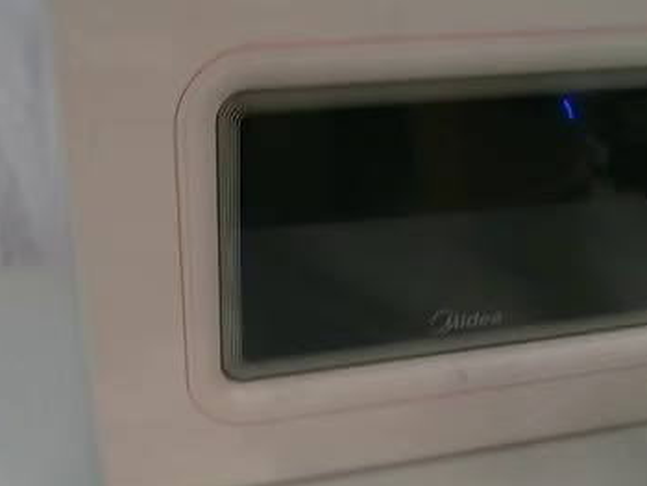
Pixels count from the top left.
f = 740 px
Depth-wise, point (573, 483) or point (614, 104): which comes first?
Answer: point (614, 104)
What's the distance to the spot at (472, 220) from the camera position? Answer in centimetres. Just the number.
Answer: 31.5
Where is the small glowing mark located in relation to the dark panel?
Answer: The small glowing mark is on the upper part of the dark panel.
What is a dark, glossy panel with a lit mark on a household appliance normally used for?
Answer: It is normally used to display information about the appliance's operation.
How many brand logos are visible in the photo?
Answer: One logo.
Point (318, 206) — depth? Answer in centimetres. Just the number.
Answer: 28.7
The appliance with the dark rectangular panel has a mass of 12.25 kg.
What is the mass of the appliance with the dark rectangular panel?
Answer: 12.25 kg
Estimate depth: point (520, 82). Answer in centimetres. Just the number.
Answer: 28.3
